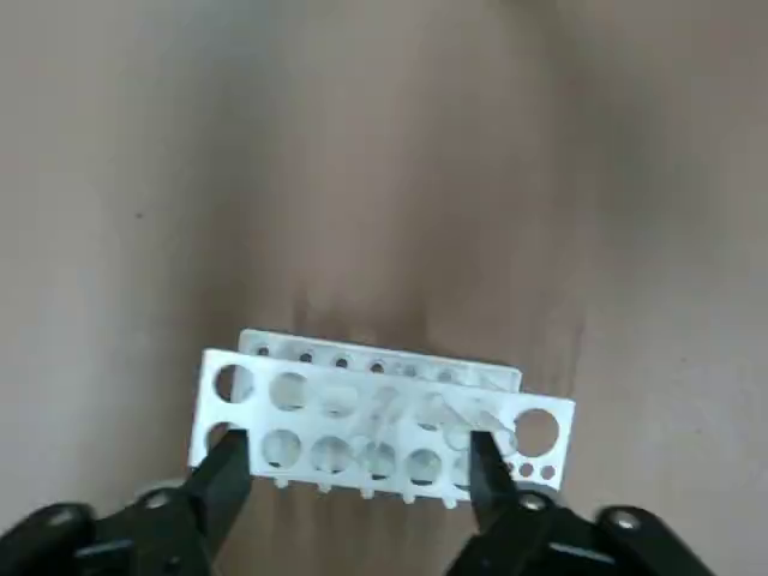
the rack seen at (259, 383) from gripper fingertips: 12.8cm
